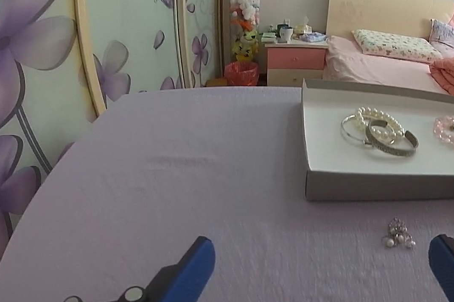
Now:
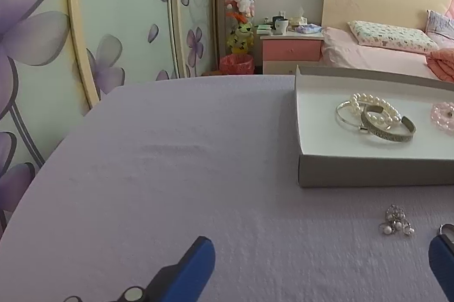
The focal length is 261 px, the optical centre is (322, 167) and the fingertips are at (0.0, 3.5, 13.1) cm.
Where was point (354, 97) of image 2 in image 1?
[359, 111]
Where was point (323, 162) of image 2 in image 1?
[329, 177]
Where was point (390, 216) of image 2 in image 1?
[392, 229]
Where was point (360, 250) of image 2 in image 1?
[363, 262]
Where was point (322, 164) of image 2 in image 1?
[328, 179]
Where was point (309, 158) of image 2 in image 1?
[316, 174]
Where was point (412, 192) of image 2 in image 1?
[414, 205]
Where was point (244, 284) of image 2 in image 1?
[253, 293]
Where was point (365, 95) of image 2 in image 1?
[369, 110]
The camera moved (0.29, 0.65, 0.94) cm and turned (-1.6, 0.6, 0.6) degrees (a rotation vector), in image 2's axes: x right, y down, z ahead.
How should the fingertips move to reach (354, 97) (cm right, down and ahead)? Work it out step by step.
Match in image 1: (359, 111)
Lens distortion: small
Without the rotation = (359, 111) rotated by (1.6, -0.6, -0.6) degrees = (356, 103)
Parallax in y = 103 - 97 = 6 px, too small to triangulate
Depth ≈ 33.1 cm
Right of the camera ≈ 4.2 cm
Down from the camera ≈ -9.2 cm
Offset = (right, down, depth) - fingertips = (4.2, -9.2, 33.1) - (0.0, 3.5, 13.1) = (4.2, -12.7, 20.0) cm
Between the fingers? no
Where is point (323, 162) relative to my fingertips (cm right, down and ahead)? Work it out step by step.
Match in image 1: (329, 177)
Lens distortion: small
Without the rotation = (329, 177) rotated by (1.6, -0.6, -0.6) degrees = (326, 170)
Parallax in y = 170 - 162 = 8 px, too small to triangulate
Depth ≈ 20.0 cm
Right of the camera = (x - centre x) · depth / focal length = (323 - 322) · 20.0 / 261 = 0.1 cm
Down from the camera = (y - centre y) · depth / focal length = (162 - 167) · 20.0 / 261 = -0.4 cm
Offset = (right, down, depth) - fingertips = (0.1, -0.4, 20.0) - (0.0, 3.5, 13.1) = (0.1, -3.9, 6.9) cm
Between the fingers? no
